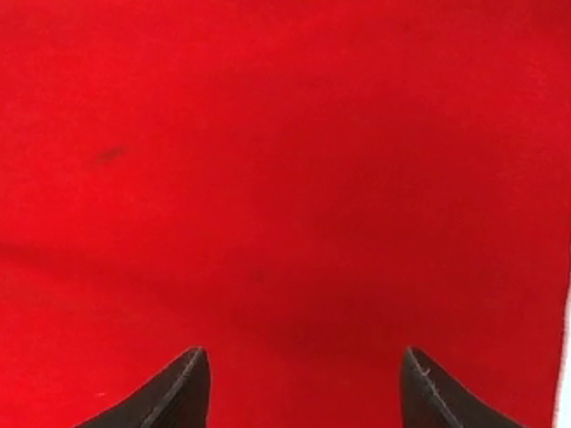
Give the depth of the spot at pixel column 178, row 14 relative to the camera. Roughly is fine. Don't use digits. Twenty-two centimetres.
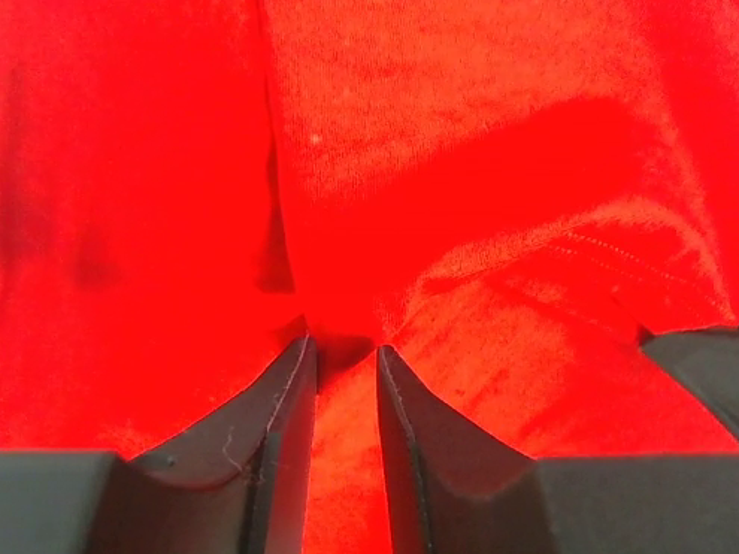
Give the depth of the spot at pixel column 199, row 366 relative to the camera. Roughly is fine. Don't use digits. Eighteen centimetres.
